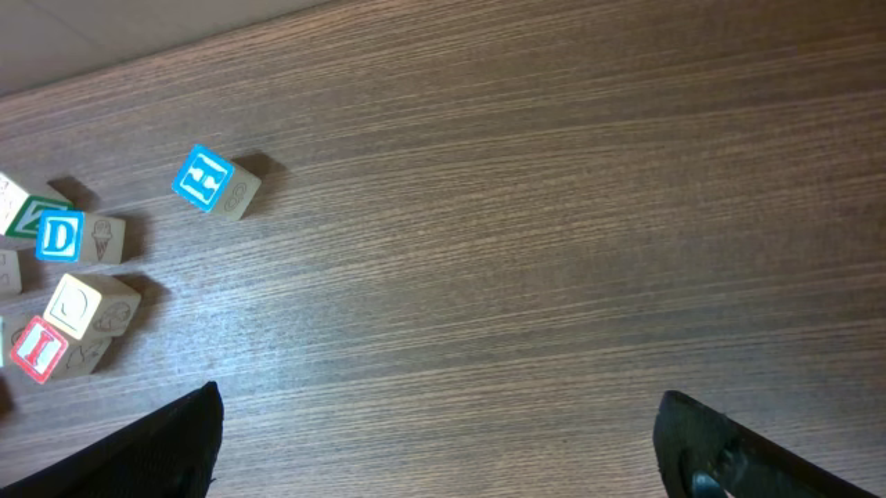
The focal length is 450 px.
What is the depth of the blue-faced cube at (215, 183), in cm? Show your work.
Real size ≈ 3.0 cm
Opposite edges: (201, 209), (228, 162)
Size in the image = √((228 − 201)² + (209 − 162)²) = 54 px
Distance from the camera = focal length × real size / size in the image = 450 × 3.0 / 54 = 25.0 cm
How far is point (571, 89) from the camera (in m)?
0.259
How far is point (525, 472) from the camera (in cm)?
24.2
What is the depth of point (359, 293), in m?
0.264
